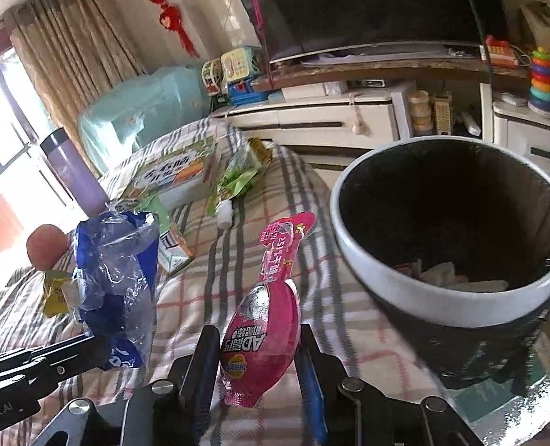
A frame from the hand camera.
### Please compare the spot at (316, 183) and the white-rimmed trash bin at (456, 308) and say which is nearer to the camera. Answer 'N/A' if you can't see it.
The white-rimmed trash bin at (456, 308).

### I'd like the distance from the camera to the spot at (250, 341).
0.098 meters.

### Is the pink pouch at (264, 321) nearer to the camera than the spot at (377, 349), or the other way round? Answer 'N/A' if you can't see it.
The pink pouch at (264, 321).

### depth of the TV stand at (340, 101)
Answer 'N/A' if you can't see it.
1.104 meters.

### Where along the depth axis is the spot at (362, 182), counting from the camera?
0.250 meters.

